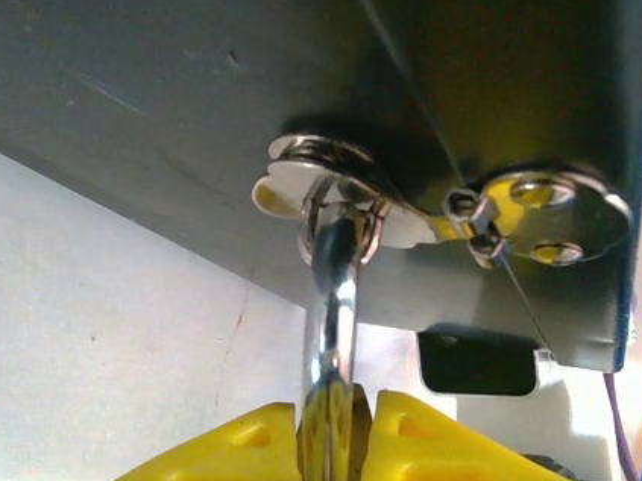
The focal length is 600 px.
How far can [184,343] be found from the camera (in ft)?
0.494

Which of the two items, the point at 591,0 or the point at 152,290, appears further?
the point at 152,290

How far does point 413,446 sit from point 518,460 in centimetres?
1.3

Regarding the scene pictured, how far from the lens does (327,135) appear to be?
7.0 centimetres

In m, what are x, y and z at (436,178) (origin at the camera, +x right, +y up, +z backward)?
(0.014, 0.008, -0.073)

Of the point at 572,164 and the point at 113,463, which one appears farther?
the point at 113,463

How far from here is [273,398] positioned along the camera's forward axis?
19.4 centimetres

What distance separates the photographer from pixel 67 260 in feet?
0.380

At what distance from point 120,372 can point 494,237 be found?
9.1 cm

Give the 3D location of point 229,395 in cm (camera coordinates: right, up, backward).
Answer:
(-2.6, -4.4, -17.2)

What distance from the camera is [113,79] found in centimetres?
7.0

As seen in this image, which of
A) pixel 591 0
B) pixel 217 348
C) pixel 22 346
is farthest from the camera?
pixel 217 348

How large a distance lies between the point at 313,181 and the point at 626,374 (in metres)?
0.603

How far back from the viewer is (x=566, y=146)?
60 millimetres

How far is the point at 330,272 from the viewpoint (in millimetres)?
69

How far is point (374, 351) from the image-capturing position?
262 mm
